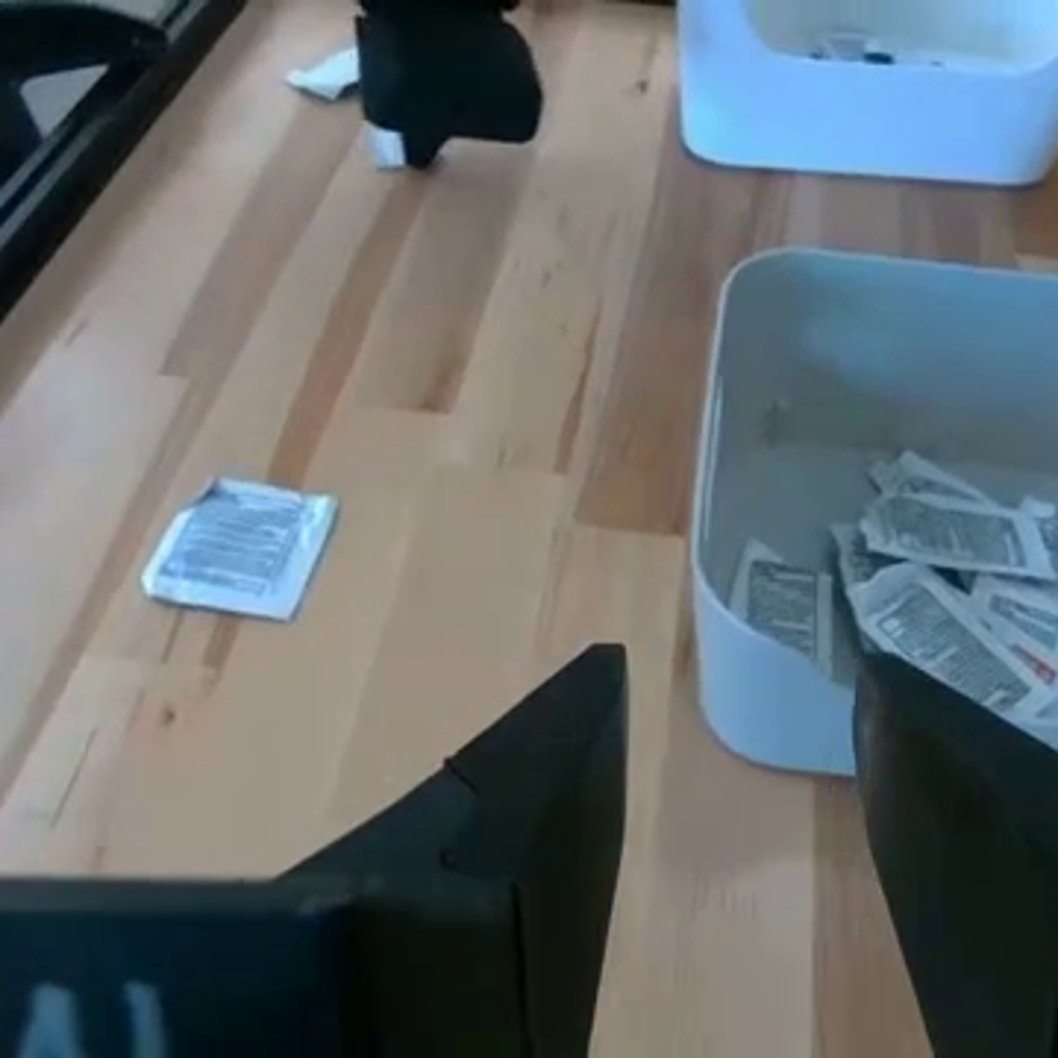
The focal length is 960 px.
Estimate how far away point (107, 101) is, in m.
0.442
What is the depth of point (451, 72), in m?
0.342
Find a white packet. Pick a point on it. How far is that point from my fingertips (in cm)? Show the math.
Where the fingertips would meet: pixel (761, 705), depth ≈ 11.0 cm
White packet: pixel (918, 618), depth ≈ 29.0 cm
Ahead = object depth - fingertip depth = 29.0 - 11.0 = 18.0 cm
Right of the fingertips ≈ 6.4 cm
Down from the fingertips ≈ 0.5 cm
Total distance = √(ahead² + right² + down²) = √(18.0² + 6.4² + 0.5²) = 19.1 cm
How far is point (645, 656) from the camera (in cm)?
29.7
